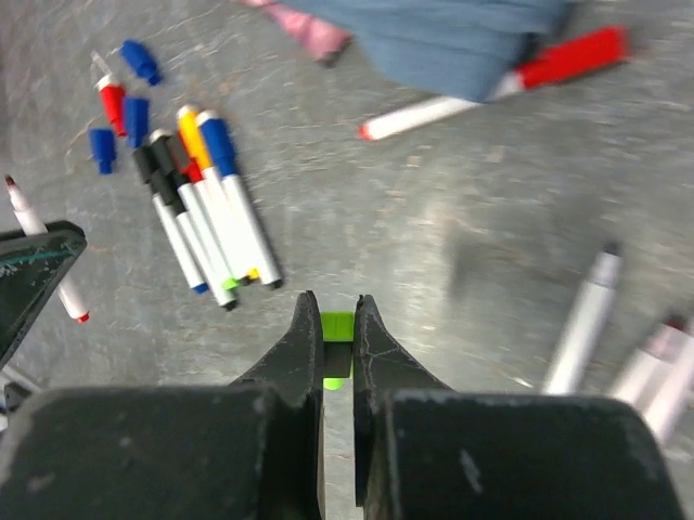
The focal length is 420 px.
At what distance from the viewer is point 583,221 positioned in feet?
0.537

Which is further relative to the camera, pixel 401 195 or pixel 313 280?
pixel 313 280

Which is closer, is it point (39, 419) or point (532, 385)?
point (39, 419)

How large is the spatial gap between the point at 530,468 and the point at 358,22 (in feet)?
0.575

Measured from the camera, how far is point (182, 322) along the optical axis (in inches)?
12.07

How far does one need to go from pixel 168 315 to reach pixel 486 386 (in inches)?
9.09

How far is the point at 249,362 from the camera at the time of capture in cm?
27.6

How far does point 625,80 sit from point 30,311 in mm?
284

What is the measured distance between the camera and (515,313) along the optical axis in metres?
0.183

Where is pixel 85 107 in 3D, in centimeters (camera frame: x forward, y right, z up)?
(32.6, -20.4, 12.0)

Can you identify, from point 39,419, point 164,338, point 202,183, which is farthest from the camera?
point 164,338

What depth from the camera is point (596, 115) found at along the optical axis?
15.6cm

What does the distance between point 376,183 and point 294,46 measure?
8.6 cm

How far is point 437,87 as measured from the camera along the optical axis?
16.1 cm

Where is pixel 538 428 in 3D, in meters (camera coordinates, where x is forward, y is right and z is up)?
(0.033, 0.015, -0.013)

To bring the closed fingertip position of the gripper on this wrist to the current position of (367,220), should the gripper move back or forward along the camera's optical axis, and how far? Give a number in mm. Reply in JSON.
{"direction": "forward", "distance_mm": 64}

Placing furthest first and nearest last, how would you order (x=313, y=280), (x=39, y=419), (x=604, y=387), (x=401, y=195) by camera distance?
(x=313, y=280) → (x=401, y=195) → (x=604, y=387) → (x=39, y=419)

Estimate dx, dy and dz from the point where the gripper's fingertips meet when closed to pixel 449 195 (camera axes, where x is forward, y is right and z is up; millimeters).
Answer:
(40, 48, 46)

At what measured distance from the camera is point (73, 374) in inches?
16.29

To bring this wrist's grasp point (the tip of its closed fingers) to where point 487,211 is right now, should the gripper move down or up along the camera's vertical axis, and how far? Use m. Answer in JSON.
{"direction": "up", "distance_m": 0.038}

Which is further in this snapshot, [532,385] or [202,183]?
[202,183]

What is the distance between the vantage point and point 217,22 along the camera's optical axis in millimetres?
242

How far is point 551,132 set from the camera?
16.4cm

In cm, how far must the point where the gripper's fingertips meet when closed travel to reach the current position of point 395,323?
7.2

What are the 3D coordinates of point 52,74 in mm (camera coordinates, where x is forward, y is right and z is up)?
(342, -240, 153)

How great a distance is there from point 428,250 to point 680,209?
3.75 inches

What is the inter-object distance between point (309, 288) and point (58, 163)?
0.911ft
